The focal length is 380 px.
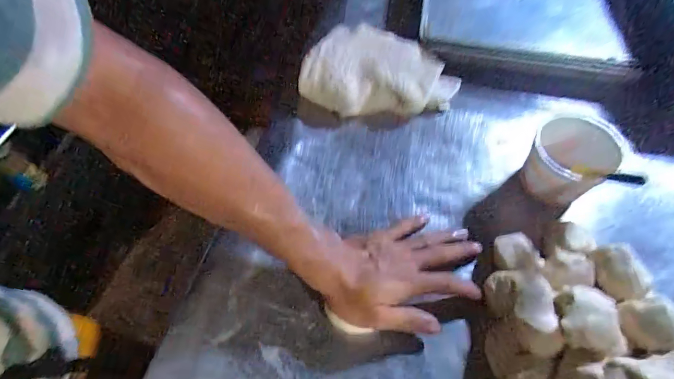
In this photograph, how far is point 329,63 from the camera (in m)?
0.580

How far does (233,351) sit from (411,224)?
236mm

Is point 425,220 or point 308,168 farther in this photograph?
point 308,168

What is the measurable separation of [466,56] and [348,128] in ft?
0.670

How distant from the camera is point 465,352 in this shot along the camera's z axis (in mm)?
382

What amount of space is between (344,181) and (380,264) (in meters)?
0.139

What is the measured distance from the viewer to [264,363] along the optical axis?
370 mm

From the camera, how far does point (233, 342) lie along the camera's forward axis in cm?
37.7

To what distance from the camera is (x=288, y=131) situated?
0.554 meters

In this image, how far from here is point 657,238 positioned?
0.438m

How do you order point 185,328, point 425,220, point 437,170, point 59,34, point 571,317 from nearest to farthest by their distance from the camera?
point 59,34 → point 571,317 → point 185,328 → point 425,220 → point 437,170

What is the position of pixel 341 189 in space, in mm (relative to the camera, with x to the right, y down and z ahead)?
(6, 0, 485)

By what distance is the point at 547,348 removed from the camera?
0.337m

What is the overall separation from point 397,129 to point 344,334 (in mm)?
285

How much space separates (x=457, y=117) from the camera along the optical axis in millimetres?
532

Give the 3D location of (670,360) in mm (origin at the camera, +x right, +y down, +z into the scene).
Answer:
(273, 140, 309)

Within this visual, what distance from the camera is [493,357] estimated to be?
36.6cm

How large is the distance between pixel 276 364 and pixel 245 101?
0.356 meters

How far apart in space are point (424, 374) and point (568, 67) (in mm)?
464

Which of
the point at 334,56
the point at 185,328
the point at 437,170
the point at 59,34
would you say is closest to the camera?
the point at 59,34

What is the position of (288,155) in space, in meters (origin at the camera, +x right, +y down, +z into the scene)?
(-0.067, -0.046, 0.515)

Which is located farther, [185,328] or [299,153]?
[299,153]

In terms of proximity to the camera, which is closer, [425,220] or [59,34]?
[59,34]
